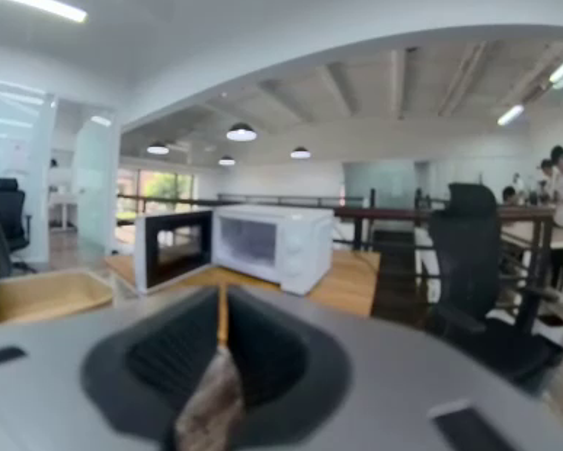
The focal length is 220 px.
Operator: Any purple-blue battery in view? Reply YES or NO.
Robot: NO.
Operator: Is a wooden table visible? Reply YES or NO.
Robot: YES.
